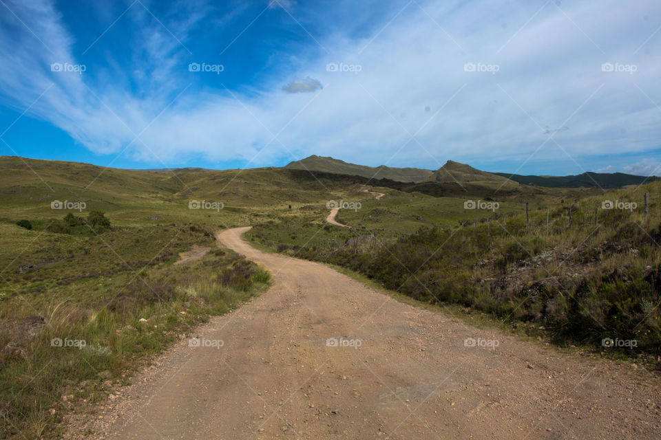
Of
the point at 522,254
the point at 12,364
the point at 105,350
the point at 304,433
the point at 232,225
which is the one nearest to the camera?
the point at 304,433

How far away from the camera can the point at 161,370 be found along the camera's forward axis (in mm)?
5613

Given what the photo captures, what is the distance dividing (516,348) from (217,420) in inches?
232

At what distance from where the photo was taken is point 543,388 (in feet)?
15.8

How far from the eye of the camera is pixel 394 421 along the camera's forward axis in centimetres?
403

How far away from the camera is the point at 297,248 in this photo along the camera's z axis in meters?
34.8

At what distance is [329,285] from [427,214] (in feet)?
184

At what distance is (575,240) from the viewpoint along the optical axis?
1015cm

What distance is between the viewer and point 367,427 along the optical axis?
12.9 ft

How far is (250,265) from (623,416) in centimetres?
1868

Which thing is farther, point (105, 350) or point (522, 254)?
point (522, 254)

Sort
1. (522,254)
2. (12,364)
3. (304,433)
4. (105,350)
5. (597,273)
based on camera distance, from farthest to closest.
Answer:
(522,254)
(597,273)
(105,350)
(12,364)
(304,433)

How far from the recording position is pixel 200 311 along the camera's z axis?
9.30 metres

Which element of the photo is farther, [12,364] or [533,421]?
[12,364]

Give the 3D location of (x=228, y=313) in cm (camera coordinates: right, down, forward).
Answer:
(-320, 294, 992)

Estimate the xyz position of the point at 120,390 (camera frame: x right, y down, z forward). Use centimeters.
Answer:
(-324, 262, 488)

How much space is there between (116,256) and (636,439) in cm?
4609

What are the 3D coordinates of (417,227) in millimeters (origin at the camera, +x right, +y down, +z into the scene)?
(13732, 1248, 50031)

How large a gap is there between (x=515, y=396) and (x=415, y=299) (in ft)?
24.1

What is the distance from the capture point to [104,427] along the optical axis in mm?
3959

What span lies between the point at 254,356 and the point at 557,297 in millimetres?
7174

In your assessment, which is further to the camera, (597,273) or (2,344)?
(597,273)

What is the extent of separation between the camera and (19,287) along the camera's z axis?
2530 centimetres
